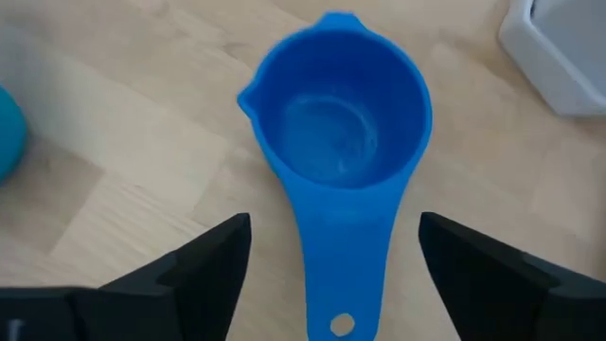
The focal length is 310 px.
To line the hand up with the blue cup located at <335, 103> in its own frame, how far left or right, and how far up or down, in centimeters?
right 0.6 centimeters; up 3.2 centimeters

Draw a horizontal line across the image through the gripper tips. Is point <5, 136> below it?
no

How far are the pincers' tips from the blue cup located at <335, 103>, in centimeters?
8.0 centimeters

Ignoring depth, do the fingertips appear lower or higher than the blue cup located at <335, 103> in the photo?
lower

